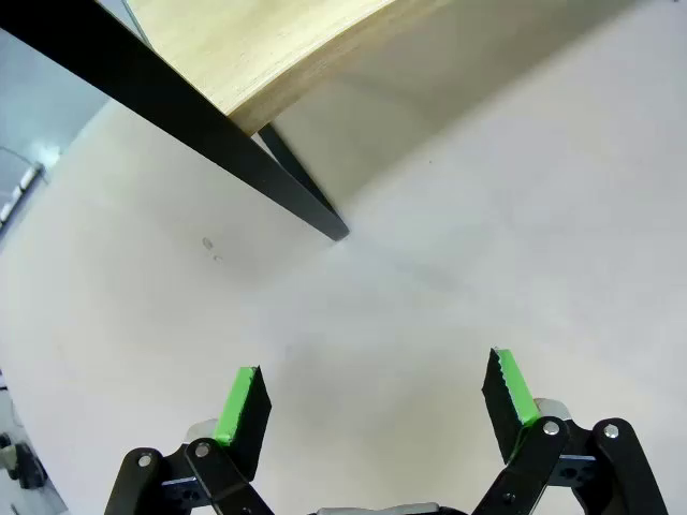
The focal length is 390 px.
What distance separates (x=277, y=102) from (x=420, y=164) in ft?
0.53

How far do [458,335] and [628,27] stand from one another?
299 mm

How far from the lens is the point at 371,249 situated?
0.24 m

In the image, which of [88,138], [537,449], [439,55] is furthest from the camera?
[88,138]

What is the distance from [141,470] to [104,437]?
25.2 centimetres

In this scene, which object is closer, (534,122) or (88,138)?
(534,122)

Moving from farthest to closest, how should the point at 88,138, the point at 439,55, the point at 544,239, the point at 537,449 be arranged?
1. the point at 88,138
2. the point at 439,55
3. the point at 544,239
4. the point at 537,449

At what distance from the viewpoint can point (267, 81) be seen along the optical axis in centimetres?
8.6

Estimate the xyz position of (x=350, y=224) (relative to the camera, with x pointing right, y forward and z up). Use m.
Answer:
(0.004, 0.245, 0.024)

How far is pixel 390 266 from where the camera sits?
0.24 metres

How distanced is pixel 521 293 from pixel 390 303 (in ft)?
0.27

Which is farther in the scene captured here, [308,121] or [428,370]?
[308,121]

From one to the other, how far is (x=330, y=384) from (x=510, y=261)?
0.449 feet

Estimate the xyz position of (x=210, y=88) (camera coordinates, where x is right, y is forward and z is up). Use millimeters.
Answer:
(-34, 88, 44)

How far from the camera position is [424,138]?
24.2 cm

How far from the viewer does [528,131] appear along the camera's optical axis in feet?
0.76

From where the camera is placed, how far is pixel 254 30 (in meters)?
0.09

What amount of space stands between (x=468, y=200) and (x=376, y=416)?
0.486 ft

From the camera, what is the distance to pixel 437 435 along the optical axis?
224mm

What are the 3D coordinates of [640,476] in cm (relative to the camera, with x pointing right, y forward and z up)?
(7.3, 6.4, -5.2)

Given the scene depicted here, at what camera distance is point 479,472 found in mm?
216

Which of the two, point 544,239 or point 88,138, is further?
point 88,138

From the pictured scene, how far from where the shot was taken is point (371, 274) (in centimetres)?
24.0
